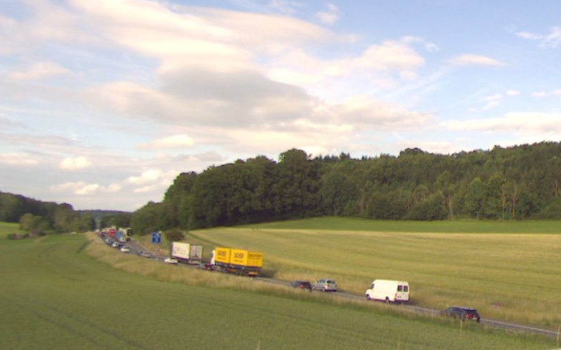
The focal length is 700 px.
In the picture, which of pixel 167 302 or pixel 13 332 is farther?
pixel 167 302

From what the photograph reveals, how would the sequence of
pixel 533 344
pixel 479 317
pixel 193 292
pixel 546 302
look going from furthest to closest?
pixel 193 292 > pixel 546 302 > pixel 479 317 > pixel 533 344

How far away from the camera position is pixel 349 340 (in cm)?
4577

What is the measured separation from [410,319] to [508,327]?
856cm

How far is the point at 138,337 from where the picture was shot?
152 ft

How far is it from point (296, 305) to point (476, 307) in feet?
63.6

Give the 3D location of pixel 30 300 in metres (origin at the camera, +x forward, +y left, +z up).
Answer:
(71.34, 22.92, -11.52)

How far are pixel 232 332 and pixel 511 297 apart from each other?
121ft

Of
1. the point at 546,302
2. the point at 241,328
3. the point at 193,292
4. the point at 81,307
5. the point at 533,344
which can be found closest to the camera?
the point at 533,344

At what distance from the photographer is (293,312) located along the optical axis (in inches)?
2387

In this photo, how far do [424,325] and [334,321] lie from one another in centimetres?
736

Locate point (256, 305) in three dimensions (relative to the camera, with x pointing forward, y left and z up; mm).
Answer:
(65975, 2092, -11616)

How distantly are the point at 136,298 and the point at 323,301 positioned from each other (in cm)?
1826

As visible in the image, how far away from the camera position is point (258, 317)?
57692 mm

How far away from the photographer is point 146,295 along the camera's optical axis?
77609 mm

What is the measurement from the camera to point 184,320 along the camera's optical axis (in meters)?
55.0

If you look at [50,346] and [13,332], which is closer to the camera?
[50,346]

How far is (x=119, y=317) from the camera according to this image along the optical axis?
186 feet

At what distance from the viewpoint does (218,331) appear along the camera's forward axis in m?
50.2

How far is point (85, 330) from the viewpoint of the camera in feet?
163

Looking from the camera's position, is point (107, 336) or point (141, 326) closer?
point (107, 336)

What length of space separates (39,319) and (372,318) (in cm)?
2457

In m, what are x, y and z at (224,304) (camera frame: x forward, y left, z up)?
(68.05, 5.10, -11.77)
